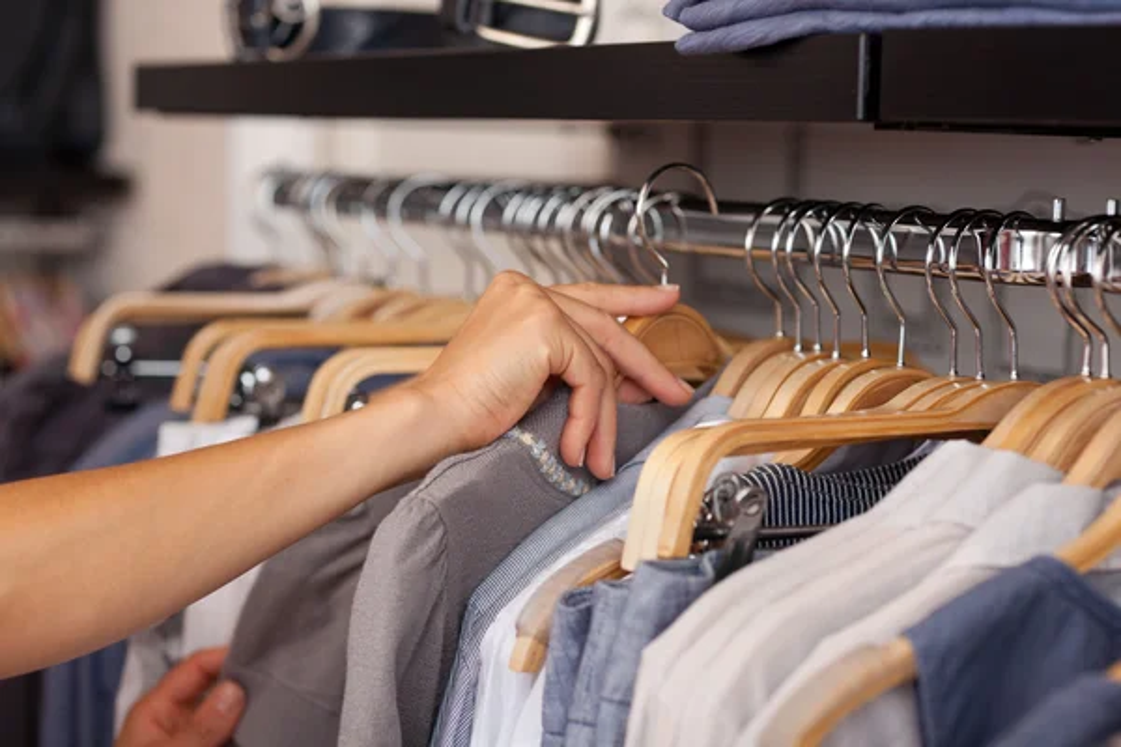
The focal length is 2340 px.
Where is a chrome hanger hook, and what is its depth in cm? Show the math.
Pixel: (957, 286)
Opposite edges: (970, 219), (978, 380)
Apparent size = sqrt((978 - 970)^2 + (380 - 219)^2) = 161 px
Physical size ≈ 10.1 cm
Distance from the camera = focal length * physical size / apparent size = 2340 * 10.1 / 161 = 146.8 cm
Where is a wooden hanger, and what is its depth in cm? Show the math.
Pixel: (778, 441)
Opposite edges: (636, 501), (1032, 385)
Apparent size = sqrt((1032 - 636)^2 + (501 - 385)^2) = 413 px
Physical size ≈ 23.7 cm
Distance from the camera = focal length * physical size / apparent size = 2340 * 23.7 / 413 = 134.3 cm
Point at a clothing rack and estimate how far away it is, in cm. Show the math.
Pixel: (710, 230)
Opposite edges: (262, 185), (1114, 275)
Apparent size = sqrt((1114 - 262)^2 + (275 - 185)^2) = 857 px
Physical size ≈ 61.4 cm
Distance from the camera = focal length * physical size / apparent size = 2340 * 61.4 / 857 = 167.6 cm
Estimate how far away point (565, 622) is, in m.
1.336
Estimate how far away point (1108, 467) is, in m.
1.314
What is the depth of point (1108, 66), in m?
1.165
